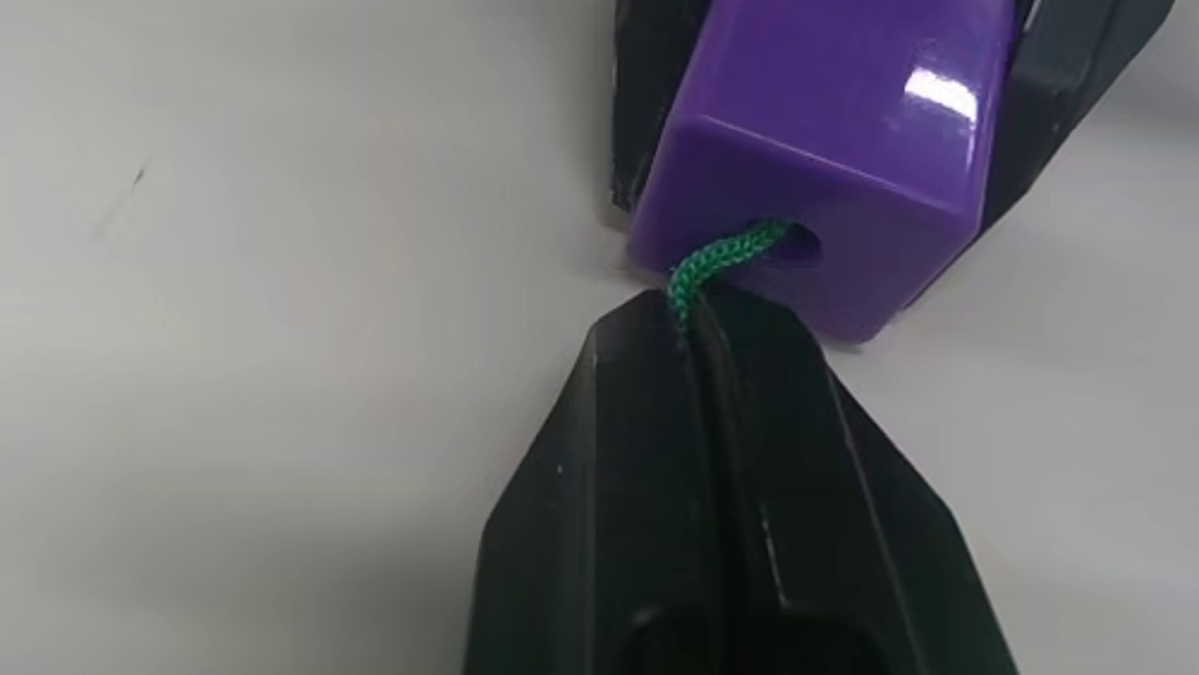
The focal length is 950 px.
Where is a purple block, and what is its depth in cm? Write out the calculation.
Position in the image: (834, 111)
Edge pixels: (686, 78), (985, 188)
Size in the image = sqrt((985 - 686)**2 + (188 - 78)**2) = 319 px
True size ~ 2.8 cm
Depth = focal length * true size / size in the image = 950 * 2.8 / 319 = 8.3 cm
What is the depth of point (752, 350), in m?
0.07
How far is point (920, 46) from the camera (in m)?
0.09
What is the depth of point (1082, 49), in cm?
8.9
